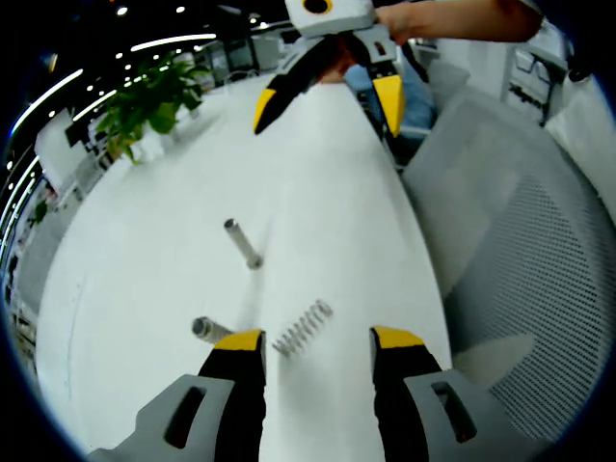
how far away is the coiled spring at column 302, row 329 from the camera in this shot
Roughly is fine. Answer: 15 cm.
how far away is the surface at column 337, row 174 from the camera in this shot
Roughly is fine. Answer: 26 cm.
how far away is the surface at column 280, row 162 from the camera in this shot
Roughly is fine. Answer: 30 cm.
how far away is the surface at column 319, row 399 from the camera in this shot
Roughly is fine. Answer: 11 cm.
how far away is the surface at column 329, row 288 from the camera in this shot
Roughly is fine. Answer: 17 cm.
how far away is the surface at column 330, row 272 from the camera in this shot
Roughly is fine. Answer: 18 cm.
